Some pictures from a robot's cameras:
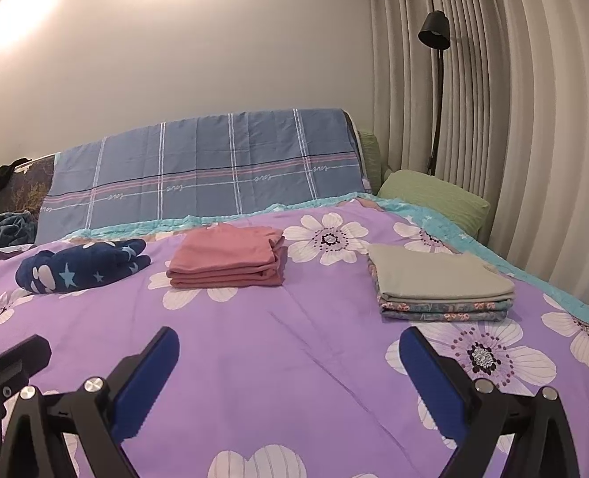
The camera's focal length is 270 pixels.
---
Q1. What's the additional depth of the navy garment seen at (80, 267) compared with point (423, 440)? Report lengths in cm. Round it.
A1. ~26 cm

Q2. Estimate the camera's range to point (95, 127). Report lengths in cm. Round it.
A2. ~102 cm

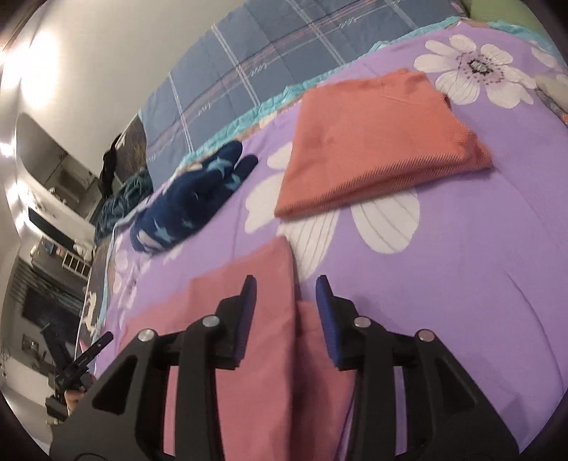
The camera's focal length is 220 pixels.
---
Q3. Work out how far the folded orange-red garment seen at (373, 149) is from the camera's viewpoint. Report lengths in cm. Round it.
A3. ~16 cm

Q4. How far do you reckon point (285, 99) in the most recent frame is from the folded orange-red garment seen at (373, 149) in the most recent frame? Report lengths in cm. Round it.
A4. ~53 cm

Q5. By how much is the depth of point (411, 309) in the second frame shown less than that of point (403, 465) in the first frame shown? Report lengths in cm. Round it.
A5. 6 cm

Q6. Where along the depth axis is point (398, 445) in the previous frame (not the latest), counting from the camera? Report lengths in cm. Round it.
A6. ~18 cm

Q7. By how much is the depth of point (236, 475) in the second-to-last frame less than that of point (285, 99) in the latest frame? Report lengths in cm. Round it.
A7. 41 cm

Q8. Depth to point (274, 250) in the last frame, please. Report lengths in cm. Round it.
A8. ~18 cm

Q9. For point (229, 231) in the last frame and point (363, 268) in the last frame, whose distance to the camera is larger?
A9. point (229, 231) in the last frame

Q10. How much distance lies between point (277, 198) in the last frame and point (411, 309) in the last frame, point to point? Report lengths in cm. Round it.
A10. ~16 cm

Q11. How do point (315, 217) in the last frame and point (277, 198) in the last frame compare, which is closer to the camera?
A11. point (315, 217) in the last frame

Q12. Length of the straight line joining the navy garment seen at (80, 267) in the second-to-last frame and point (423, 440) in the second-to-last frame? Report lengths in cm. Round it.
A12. ~65 cm

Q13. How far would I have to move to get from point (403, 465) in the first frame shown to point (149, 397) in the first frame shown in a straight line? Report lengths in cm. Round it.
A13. ~23 cm

